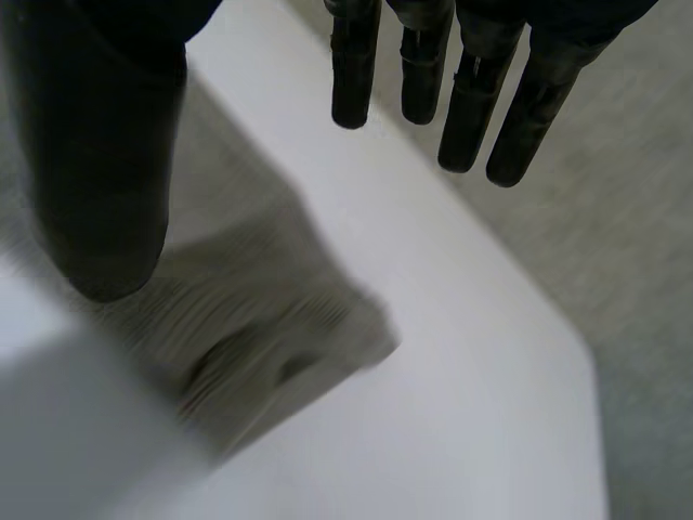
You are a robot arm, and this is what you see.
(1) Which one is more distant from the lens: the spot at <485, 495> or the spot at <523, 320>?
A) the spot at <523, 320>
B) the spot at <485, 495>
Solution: A) the spot at <523, 320>
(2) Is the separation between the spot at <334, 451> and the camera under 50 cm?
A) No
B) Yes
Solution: B) Yes
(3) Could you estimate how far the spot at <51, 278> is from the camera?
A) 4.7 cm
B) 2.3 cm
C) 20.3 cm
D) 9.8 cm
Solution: C) 20.3 cm
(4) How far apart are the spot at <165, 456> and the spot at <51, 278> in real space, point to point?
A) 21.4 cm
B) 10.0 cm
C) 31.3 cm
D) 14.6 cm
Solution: B) 10.0 cm
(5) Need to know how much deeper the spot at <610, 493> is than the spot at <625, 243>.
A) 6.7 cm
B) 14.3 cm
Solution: B) 14.3 cm
